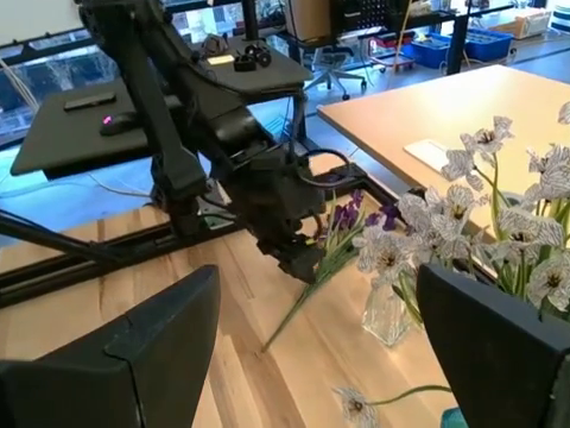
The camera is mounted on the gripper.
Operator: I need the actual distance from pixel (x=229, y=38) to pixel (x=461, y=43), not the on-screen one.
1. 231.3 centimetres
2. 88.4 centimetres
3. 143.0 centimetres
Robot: 1.
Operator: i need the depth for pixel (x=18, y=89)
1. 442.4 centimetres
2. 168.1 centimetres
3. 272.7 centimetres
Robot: 3.
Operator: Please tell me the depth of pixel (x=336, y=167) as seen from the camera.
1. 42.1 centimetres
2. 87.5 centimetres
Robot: 2.
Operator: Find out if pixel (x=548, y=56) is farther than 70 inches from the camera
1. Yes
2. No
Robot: 1.
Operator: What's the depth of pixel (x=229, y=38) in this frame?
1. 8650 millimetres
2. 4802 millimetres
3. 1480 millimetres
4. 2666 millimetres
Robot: 3.
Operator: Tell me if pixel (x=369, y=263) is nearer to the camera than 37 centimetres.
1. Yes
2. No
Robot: 1.
